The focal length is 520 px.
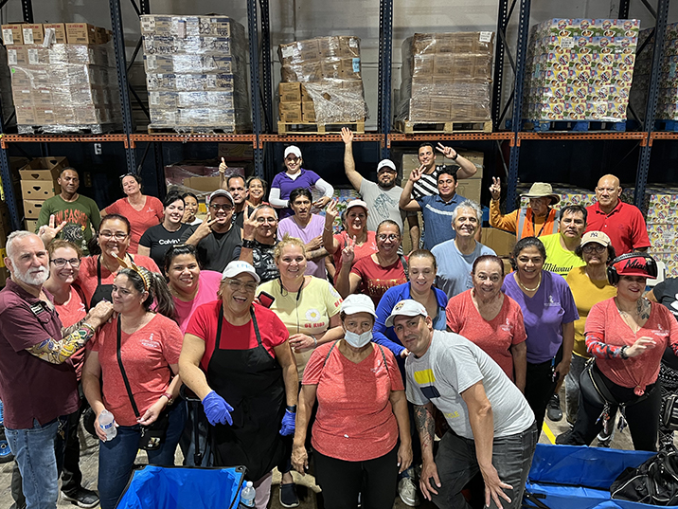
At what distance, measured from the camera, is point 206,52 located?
25.7 feet

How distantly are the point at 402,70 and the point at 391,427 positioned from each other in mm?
7103

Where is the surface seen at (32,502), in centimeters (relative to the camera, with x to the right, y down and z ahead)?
(-201, 163, 342)

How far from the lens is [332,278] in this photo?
542cm

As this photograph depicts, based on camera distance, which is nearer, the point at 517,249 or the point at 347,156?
the point at 517,249

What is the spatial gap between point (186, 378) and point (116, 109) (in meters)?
7.30

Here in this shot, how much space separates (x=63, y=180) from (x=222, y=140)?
7.59ft

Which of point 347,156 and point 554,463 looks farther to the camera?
point 347,156

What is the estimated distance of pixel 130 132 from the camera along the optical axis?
837cm

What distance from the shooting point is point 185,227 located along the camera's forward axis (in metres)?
5.42

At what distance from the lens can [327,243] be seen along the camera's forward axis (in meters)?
5.02

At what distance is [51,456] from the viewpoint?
3432 mm

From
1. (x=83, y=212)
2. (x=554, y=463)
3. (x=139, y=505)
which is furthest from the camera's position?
(x=83, y=212)

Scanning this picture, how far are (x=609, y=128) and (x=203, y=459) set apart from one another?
8272mm

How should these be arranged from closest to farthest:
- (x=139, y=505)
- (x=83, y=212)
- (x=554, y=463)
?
(x=139, y=505) → (x=554, y=463) → (x=83, y=212)

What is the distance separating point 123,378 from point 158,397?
0.25 meters

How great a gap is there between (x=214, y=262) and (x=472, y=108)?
5015mm

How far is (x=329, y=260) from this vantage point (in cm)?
538

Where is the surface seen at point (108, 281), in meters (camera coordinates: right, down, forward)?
(-1.91, 0.23, 4.31)

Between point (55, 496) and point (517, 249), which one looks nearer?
point (55, 496)

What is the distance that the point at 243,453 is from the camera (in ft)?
11.3

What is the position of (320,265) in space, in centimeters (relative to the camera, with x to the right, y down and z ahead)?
(-18, 11, 512)

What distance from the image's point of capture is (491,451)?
320cm
